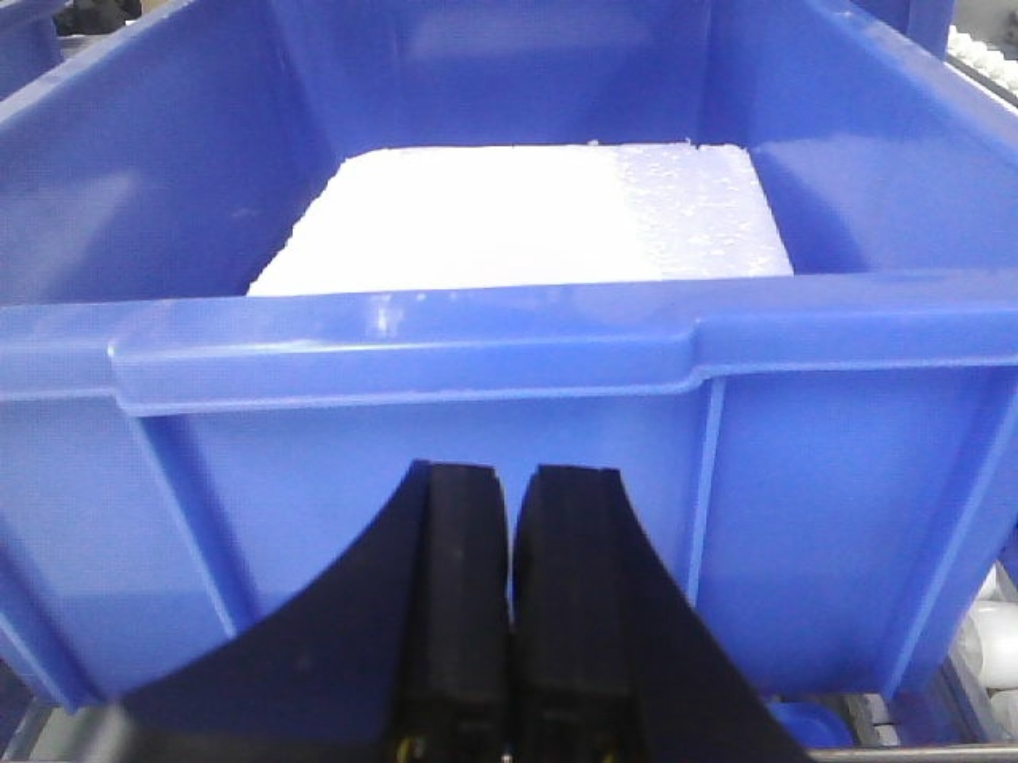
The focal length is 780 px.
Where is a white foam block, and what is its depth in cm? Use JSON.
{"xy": [525, 215], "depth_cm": 42.7}
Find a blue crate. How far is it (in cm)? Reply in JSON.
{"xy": [479, 366], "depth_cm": 16.2}
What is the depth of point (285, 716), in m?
0.06
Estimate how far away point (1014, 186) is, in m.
0.21
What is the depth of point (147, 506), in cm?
21.5
